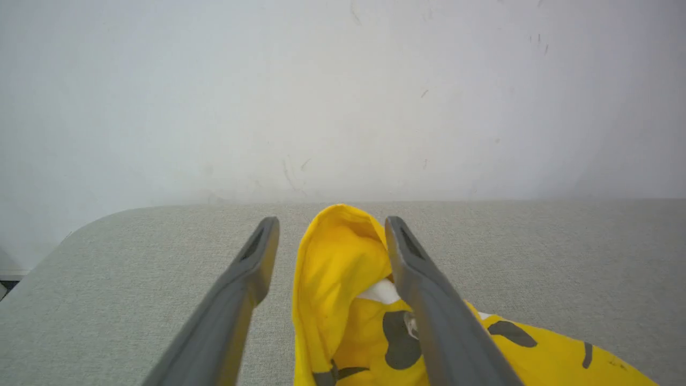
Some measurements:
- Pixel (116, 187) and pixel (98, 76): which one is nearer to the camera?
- pixel (98, 76)
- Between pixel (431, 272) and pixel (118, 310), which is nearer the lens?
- pixel (431, 272)
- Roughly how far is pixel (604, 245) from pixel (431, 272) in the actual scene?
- about 0.374 m
